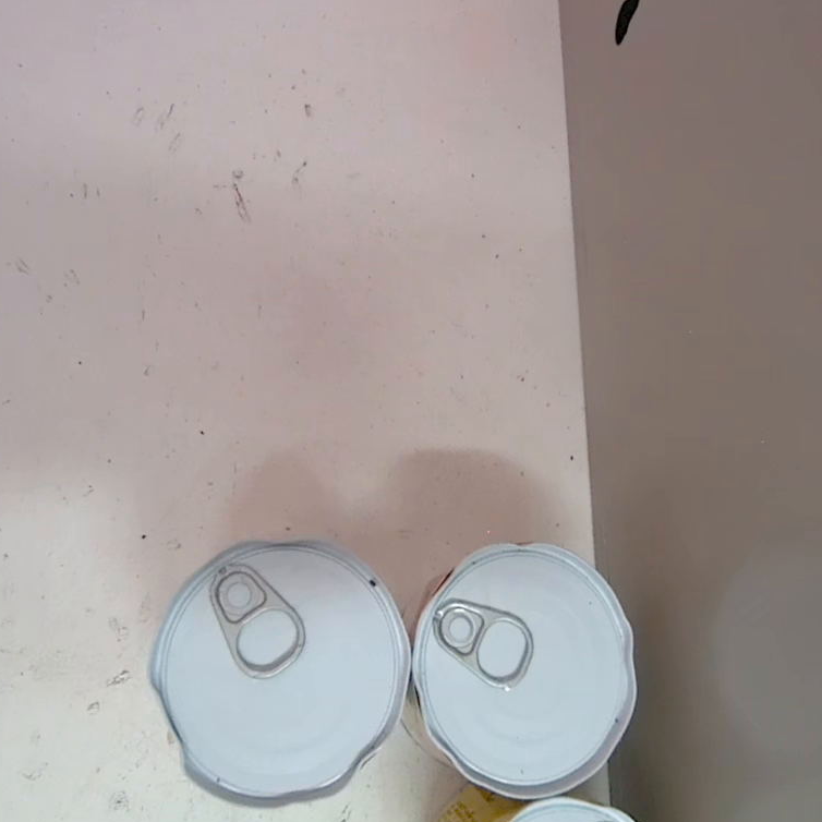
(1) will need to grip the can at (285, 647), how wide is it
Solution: Measured across, the can at (285, 647) comes to 0.074 meters.
